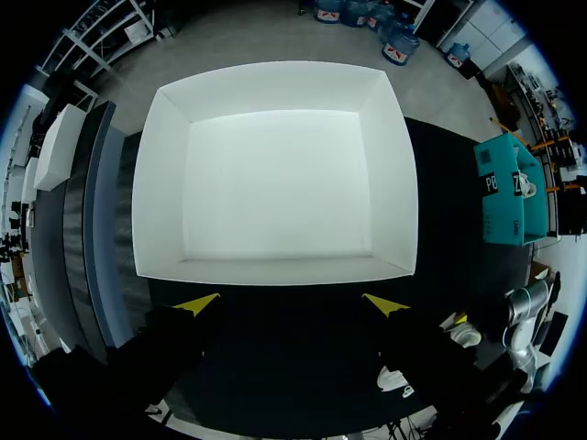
- Quick one: depth of the point at (332, 143)? Give it in inches. A rough figure will do.
= 14
- The point at (297, 194) is how far from the point at (175, 198)? Give it in inches. A rough figure will do.
= 9
- What distance is the point at (175, 198) from the camera at? Give it in inches. A rough figure will do.
= 13
